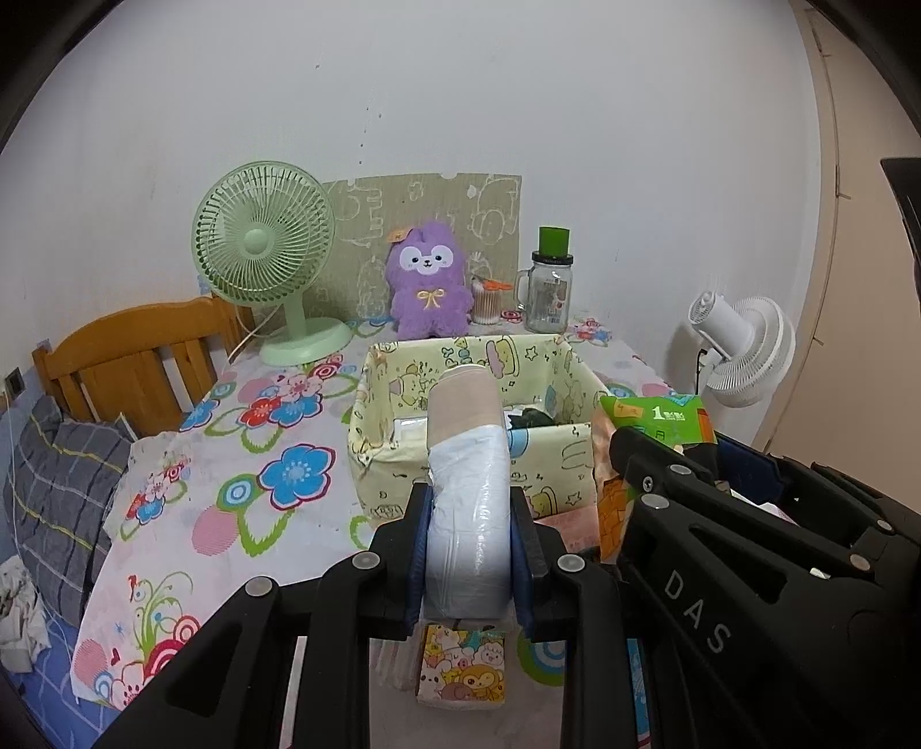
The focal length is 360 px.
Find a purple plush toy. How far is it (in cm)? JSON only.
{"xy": [433, 302], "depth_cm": 55.5}
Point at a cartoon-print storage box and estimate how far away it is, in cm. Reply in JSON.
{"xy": [539, 370], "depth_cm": 36.8}
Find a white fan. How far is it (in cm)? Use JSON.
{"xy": [753, 336], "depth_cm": 59.6}
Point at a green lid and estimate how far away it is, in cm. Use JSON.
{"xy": [551, 238], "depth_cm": 52.5}
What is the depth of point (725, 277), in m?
0.73
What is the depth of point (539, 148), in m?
0.55
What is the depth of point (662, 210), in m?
0.63
